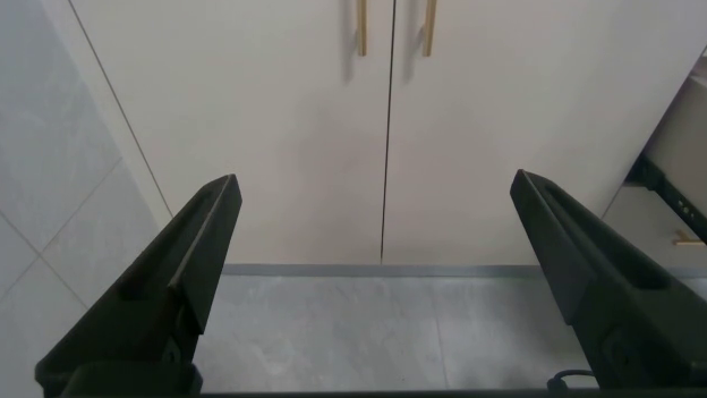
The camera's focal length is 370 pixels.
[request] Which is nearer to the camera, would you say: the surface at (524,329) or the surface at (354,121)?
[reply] The surface at (354,121) is in front.
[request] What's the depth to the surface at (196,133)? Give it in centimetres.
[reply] 59.9 cm from the camera.
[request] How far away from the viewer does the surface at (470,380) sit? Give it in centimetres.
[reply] The surface at (470,380) sits about 74.4 cm away.
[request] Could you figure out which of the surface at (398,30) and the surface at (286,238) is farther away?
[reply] The surface at (286,238) is deeper.
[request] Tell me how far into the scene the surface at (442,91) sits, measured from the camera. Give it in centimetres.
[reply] It's roughly 54.3 cm from the lens.
